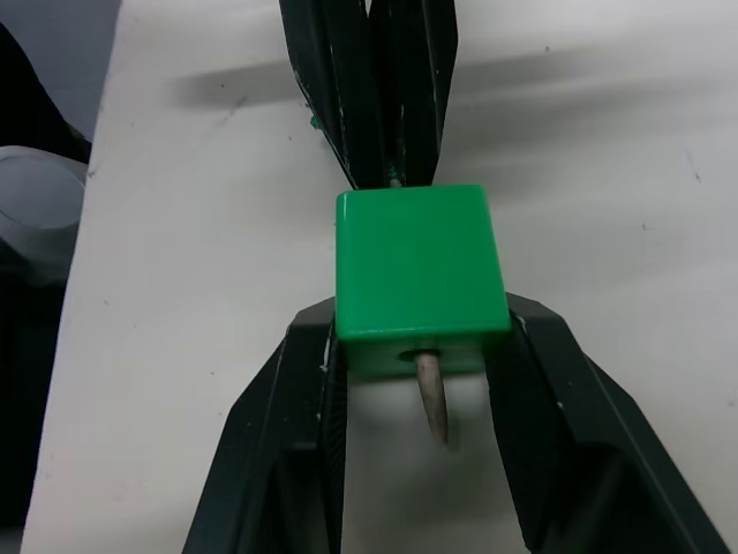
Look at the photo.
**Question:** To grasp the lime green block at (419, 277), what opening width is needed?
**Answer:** Side to side, the width of the lime green block at (419, 277) is about 1.1 in.

